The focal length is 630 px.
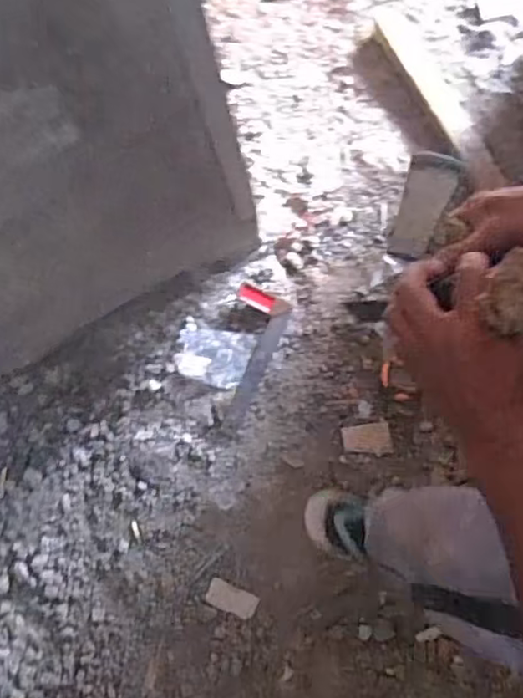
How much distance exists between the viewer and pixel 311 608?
1325 mm

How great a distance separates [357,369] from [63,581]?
794mm

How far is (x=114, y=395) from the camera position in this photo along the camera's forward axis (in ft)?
4.573

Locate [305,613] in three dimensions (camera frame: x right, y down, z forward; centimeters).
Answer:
(9.2, 55.8, 132.3)

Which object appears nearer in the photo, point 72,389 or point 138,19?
point 138,19

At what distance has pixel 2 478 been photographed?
1.396 metres

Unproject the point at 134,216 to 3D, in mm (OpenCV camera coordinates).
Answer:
(-226, -234, 1125)

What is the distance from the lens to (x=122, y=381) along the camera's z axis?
4.563ft

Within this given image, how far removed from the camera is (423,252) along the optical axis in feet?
1.799

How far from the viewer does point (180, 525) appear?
135.8 cm

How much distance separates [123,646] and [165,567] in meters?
0.184

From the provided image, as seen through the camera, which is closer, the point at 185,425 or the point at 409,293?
the point at 409,293

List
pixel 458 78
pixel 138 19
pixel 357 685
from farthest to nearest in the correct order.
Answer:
pixel 458 78
pixel 357 685
pixel 138 19

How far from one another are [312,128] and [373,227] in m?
0.326

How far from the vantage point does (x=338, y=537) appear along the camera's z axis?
129.2cm

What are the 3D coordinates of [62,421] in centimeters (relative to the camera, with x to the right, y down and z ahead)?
(-44.3, 16.2, 140.4)

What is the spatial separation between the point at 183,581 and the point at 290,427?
15.77 inches

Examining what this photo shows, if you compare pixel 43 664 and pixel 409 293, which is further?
pixel 43 664

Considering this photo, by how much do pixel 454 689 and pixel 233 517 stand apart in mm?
566

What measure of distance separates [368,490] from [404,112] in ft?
3.148

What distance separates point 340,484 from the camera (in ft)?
4.529

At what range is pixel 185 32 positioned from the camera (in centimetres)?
83.3

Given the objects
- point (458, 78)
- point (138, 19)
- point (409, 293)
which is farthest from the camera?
point (458, 78)
